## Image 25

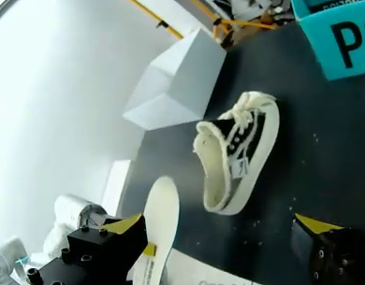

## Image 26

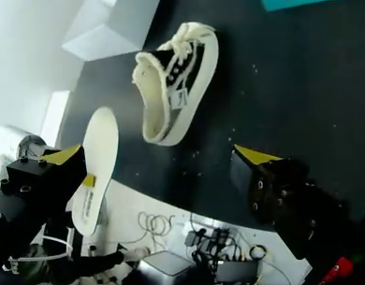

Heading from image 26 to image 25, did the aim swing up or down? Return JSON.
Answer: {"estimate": "up"}
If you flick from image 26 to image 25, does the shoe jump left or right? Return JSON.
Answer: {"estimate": "right"}
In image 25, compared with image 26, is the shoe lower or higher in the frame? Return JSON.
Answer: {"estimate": "lower"}
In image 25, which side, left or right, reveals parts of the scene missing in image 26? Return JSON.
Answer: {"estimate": "left"}
